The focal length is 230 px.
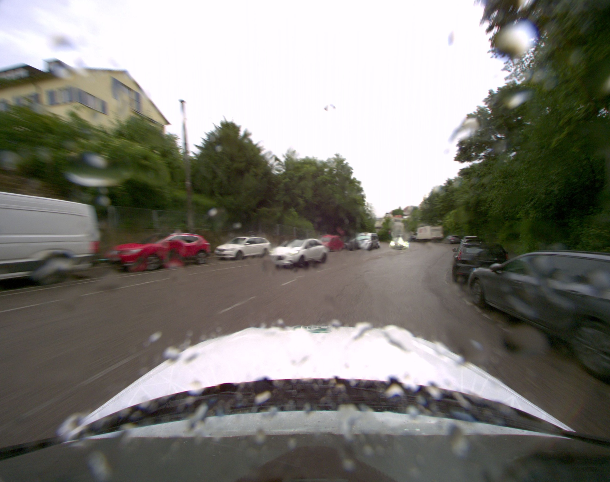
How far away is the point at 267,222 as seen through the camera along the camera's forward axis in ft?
82.1

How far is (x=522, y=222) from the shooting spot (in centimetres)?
1302

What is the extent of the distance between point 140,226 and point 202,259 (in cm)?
493

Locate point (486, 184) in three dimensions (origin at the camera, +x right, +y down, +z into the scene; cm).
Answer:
(959, -294, 1237)

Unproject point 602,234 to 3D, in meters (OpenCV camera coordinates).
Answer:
(8.71, -0.15, 6.78)

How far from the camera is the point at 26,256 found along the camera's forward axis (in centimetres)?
619

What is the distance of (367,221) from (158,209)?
108 feet

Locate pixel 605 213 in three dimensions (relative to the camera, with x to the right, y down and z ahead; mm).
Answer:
(8782, -756, 6771)

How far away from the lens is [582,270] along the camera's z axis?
309 centimetres

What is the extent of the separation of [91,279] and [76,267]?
0.58m

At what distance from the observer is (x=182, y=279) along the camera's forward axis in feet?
25.7

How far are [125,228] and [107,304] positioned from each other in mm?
9967

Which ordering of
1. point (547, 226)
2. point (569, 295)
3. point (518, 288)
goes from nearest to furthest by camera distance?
point (569, 295), point (518, 288), point (547, 226)

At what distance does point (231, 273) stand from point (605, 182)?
1202 centimetres

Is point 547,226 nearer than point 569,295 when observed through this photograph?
No

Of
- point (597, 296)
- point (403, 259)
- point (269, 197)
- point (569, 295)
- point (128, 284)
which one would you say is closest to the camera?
point (597, 296)

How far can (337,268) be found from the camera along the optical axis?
10760 millimetres

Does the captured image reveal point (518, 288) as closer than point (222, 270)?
Yes

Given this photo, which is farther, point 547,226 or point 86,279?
point 547,226

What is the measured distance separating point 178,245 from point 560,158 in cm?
1590

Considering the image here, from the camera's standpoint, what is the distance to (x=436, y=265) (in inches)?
494

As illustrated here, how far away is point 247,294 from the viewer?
20.1 feet

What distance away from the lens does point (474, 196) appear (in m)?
20.9
